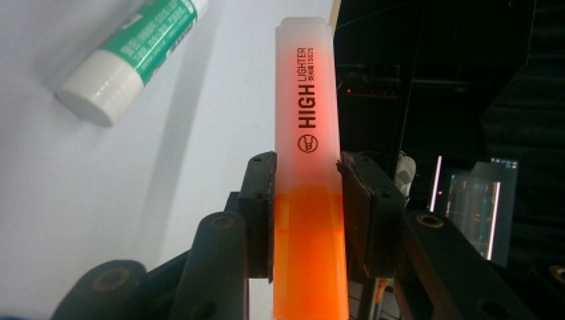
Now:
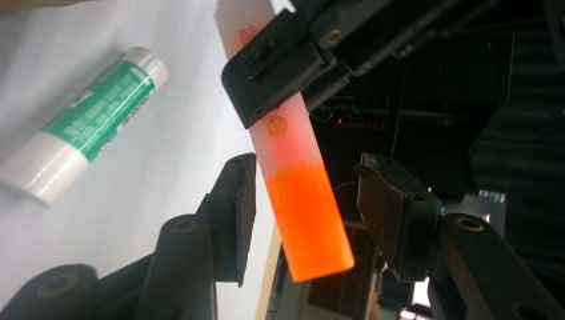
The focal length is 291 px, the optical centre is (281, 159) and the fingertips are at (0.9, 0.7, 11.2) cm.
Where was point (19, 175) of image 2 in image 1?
[85, 88]
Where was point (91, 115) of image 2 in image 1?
[143, 36]
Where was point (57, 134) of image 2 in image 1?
[115, 52]
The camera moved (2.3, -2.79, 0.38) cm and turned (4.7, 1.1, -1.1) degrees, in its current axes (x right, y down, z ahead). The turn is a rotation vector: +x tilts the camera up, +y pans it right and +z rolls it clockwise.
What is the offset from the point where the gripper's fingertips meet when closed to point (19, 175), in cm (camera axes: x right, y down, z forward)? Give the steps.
In image 1: (85, 88)
Lens distortion: small
With the camera's turn undone = (85, 88) rotated by (-4.7, -1.1, 1.1) degrees = (81, 108)
Parallax in y = 108 - 175 = -67 px
Pixels from centre = 108 - 159 = -51 px
Depth = (focal length * move down - pixels from centre * move ahead) / parallax = (291 * (-2.79) - (-51) * 0.38) / (-67) = (-811.89 - (-19.38)) / (-67) = -792.51 / (-67) = 11.8 cm
Right of the camera ~ -10.8 cm
Down from the camera ~ 0.7 cm
Offset = (right, down, depth) - fingertips = (-10.8, 0.7, 11.8) - (0.9, 0.7, 11.2) = (-11.7, 0.0, 0.6) cm
Between the fingers? no
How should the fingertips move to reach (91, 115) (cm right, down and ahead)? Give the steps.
In image 1: (143, 36)
Lens distortion: small
With the camera's turn undone = (143, 36) rotated by (-4.7, -1.1, 1.1) degrees = (143, 60)
Parallax in y = 60 - 115 = -55 px
Pixels from centre = 60 - 159 = -99 px
Depth = (focal length * move down - pixels from centre * move ahead) / parallax = (291 * (-2.79) - (-99) * 0.38) / (-55) = (-811.89 - (-37.62)) / (-55) = -774.27 / (-55) = 14.1 cm
Right of the camera = (x - centre x) * depth / focal length = (91 - 281) * 14.1 / 291 = -9.2 cm
Down from the camera = (y - centre y) * depth / focal length = (115 - 159) * 14.1 / 291 = -2.1 cm
Offset = (right, down, depth) - fingertips = (-9.2, -2.1, 14.1) - (0.9, 0.7, 11.2) = (-10.1, -2.8, 2.9) cm
Between the fingers? no
